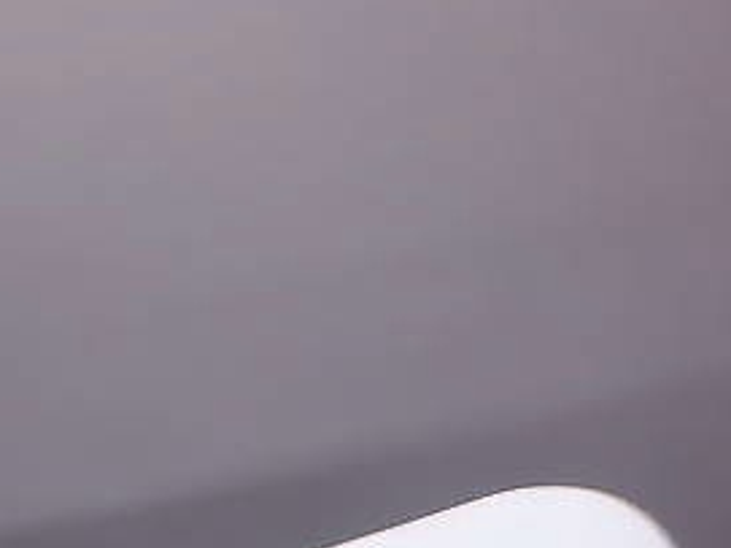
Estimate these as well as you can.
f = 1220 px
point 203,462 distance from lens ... 85.4 cm
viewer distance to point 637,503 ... 90.1 cm
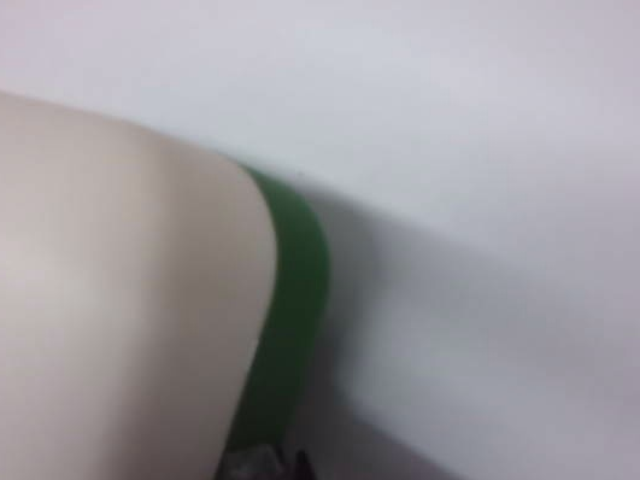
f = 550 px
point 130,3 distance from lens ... 16.4 cm
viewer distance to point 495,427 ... 11.7 cm
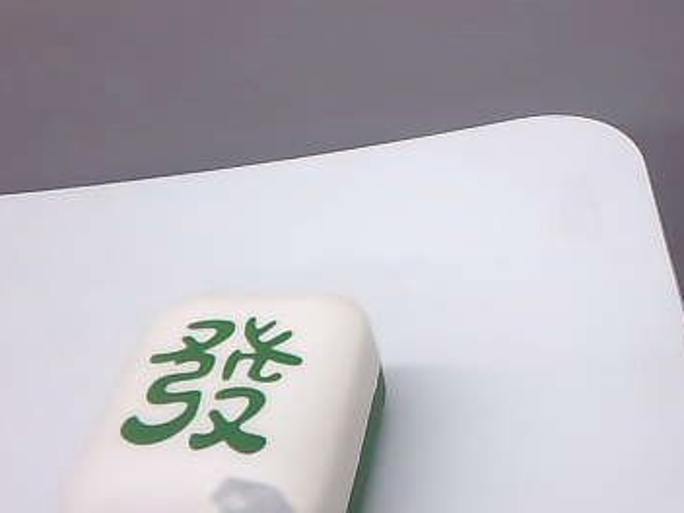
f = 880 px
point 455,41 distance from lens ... 78.1 cm
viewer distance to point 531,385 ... 34.9 cm
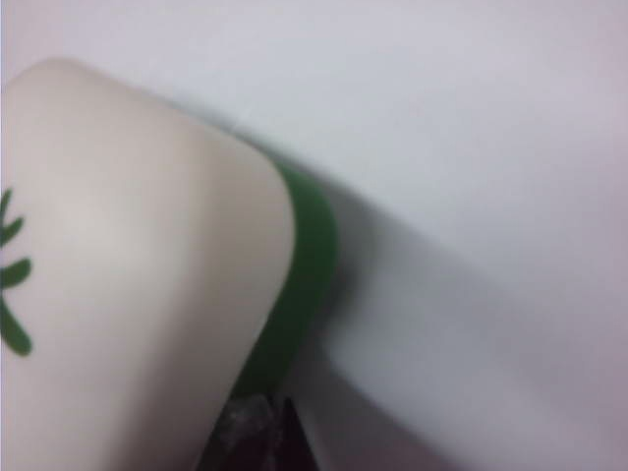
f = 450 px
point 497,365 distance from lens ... 10.2 cm
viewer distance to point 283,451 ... 8.1 cm
